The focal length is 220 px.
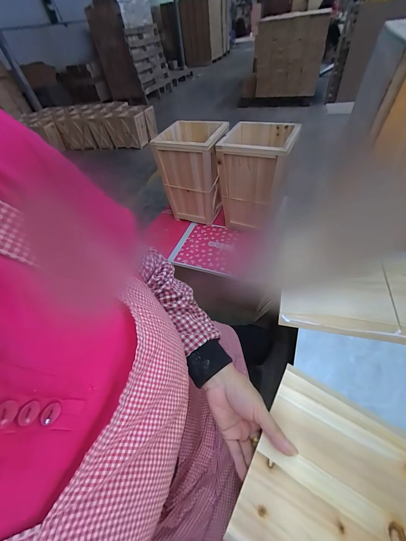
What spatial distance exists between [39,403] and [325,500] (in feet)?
1.11

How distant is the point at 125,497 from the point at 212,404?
6.58 inches

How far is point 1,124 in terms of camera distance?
158 millimetres

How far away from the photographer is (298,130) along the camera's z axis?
0.78m

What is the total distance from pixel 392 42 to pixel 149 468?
89.9 cm

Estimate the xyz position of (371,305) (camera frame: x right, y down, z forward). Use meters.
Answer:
(0.317, 0.065, 0.413)

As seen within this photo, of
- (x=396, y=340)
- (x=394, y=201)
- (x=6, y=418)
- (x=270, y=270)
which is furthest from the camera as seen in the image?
(x=270, y=270)

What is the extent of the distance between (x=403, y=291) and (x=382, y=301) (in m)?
0.05

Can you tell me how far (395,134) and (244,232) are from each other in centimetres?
63.6

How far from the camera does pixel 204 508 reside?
0.34 m

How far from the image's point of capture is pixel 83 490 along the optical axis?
0.482 ft

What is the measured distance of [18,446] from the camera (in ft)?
0.41

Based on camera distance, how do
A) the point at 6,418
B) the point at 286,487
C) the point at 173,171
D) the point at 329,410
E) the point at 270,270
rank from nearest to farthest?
the point at 6,418, the point at 286,487, the point at 329,410, the point at 270,270, the point at 173,171

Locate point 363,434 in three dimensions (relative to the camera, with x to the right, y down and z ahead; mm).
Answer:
(217, 222, 299)

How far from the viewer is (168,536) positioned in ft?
1.10

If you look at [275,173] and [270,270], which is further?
[270,270]

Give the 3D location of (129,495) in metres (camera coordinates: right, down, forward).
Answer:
(-0.057, 0.174, 0.170)

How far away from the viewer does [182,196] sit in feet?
3.29

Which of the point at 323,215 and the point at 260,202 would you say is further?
the point at 260,202

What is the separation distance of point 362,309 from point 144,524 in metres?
0.43

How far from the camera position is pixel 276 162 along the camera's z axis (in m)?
0.73

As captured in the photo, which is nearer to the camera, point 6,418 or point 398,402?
point 6,418

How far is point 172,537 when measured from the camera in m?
0.33
